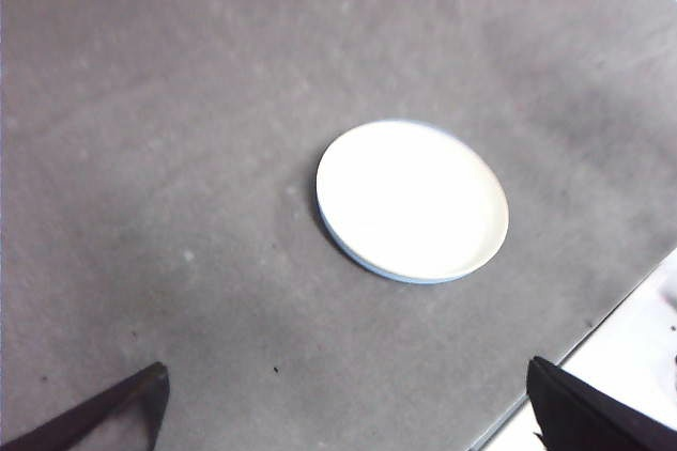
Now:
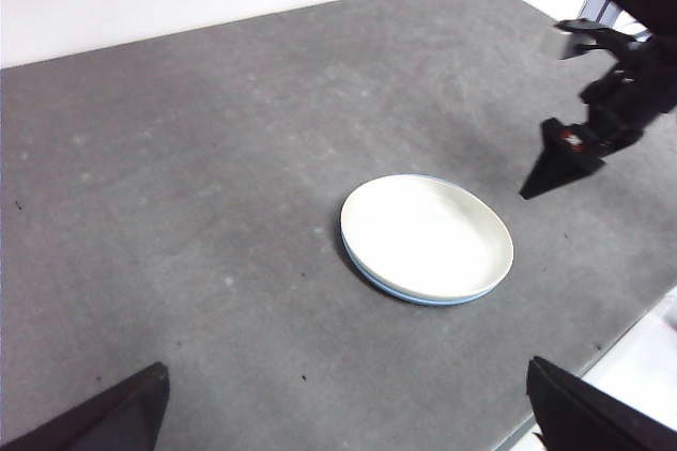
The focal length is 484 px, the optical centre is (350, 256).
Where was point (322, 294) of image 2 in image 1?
[295, 270]
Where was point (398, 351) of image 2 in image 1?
[378, 335]
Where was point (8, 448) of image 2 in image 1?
on the gripper
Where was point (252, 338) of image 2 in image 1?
[218, 325]
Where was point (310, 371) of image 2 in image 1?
[283, 362]
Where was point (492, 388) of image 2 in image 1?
[476, 374]
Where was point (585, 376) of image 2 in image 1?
[573, 358]
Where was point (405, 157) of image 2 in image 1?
[392, 95]
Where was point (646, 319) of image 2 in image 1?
[640, 291]
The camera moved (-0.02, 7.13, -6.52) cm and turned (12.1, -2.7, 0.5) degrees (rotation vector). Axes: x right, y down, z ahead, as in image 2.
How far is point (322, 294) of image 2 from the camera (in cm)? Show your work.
Match in image 1: (295, 270)
Lens distortion: small
Without the rotation = (295, 270) rotated by (-12.1, 2.7, -0.5) degrees = (317, 375)
Parallax in y = 375 - 294 = 81 px
Pixels from centre = 375 - 256 = 119 px
Depth = (focal length * move down - pixels from centre * move ahead) / parallax = (484 * 7.13 - 119 * (-6.52)) / 81 = (3450.92 - (-775.88)) / 81 = 4226.8 / 81 = 52.2 cm
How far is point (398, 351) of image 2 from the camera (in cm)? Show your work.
Match in image 1: (378, 335)
Lens distortion: small
Without the rotation = (378, 335) rotated by (-12.1, 2.7, -0.5) degrees = (405, 446)
Parallax in y = 446 - 351 = 95 px
Pixels from centre = 446 - 256 = 190 px
Depth = (focal length * move down - pixels from centre * move ahead) / parallax = (484 * 7.13 - 190 * (-6.52)) / 95 = (3450.92 - (-1238.8)) / 95 = 4689.72 / 95 = 49.4 cm
